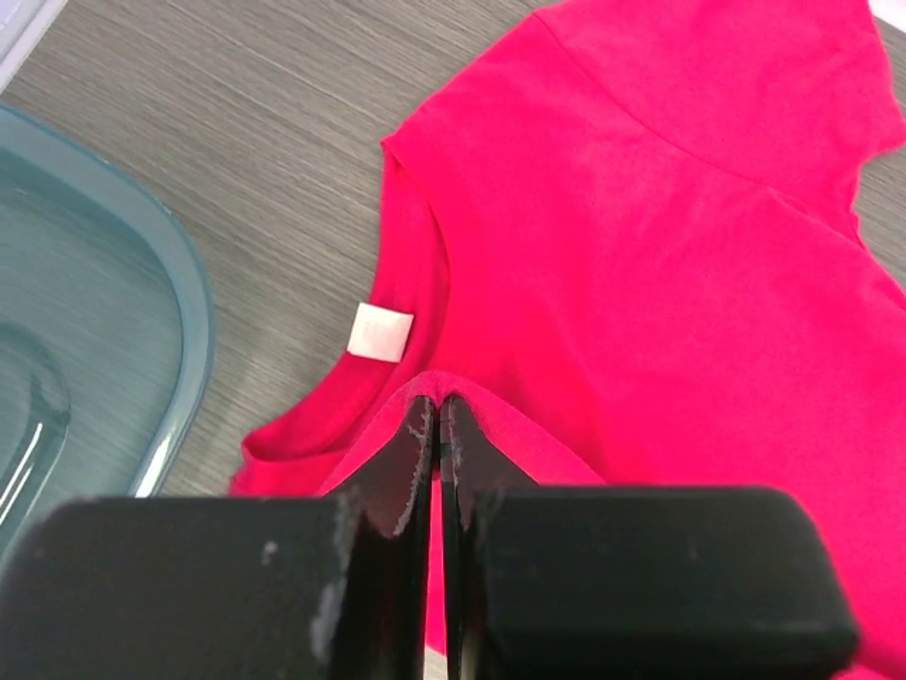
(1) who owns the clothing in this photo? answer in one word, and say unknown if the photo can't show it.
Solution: unknown
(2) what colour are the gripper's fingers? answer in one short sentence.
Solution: the gripper's fingers are black.
(3) Say the depth of the neck label at pixel (381, 332).
Solution: approximately 27.9 centimeters
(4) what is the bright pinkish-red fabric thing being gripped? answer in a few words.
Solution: a shirt
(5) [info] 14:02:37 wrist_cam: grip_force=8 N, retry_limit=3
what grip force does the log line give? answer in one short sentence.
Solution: the grip force is 8 N.
